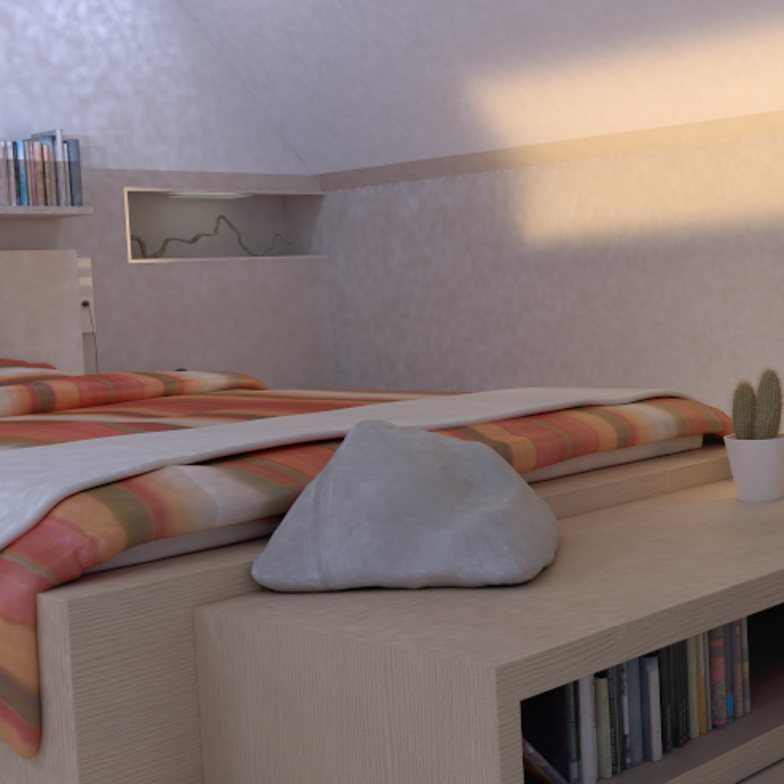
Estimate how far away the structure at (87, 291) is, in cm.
542.2
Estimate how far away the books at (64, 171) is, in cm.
520.7
